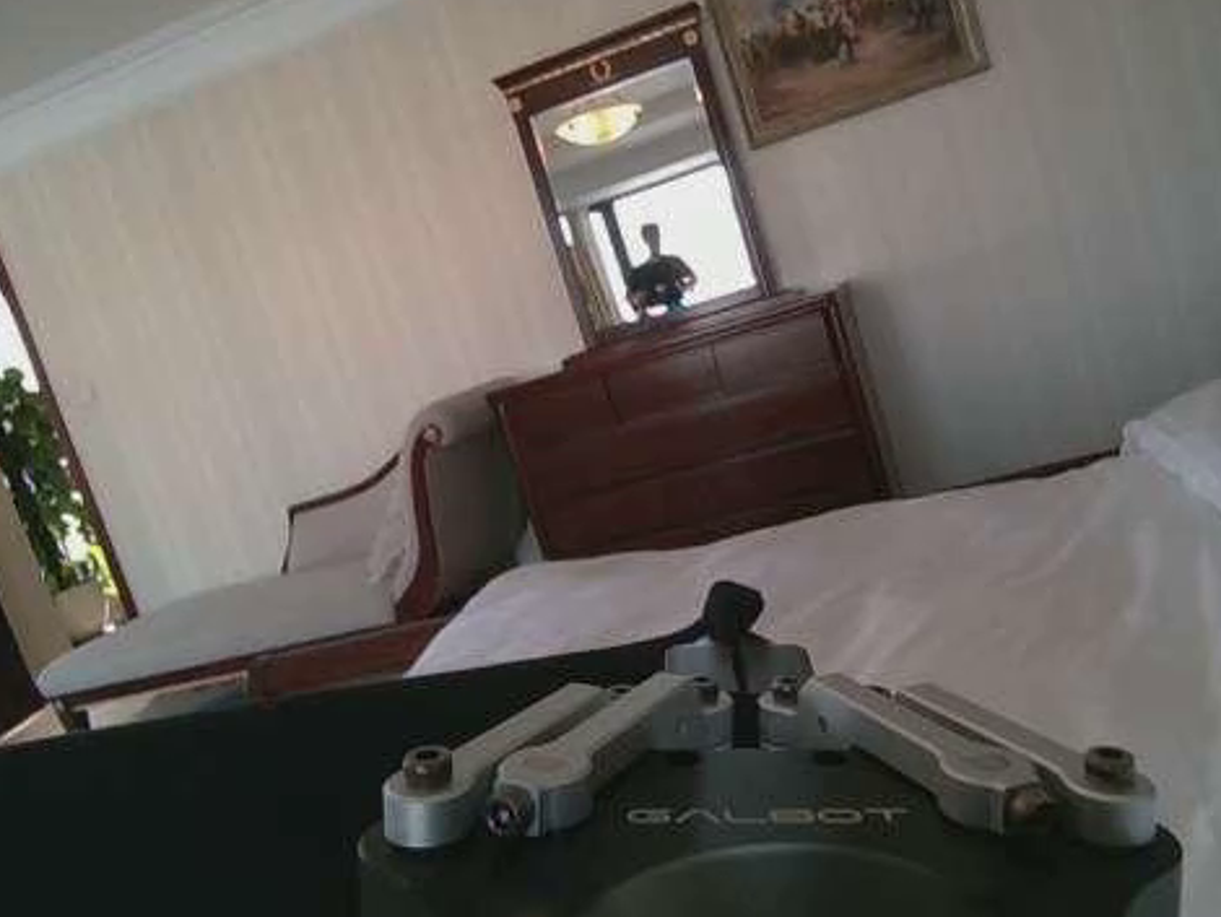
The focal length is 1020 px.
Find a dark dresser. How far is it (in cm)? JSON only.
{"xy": [707, 427], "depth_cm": 310.5}
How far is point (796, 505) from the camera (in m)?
3.076
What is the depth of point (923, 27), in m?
3.173
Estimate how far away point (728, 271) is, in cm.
343.9
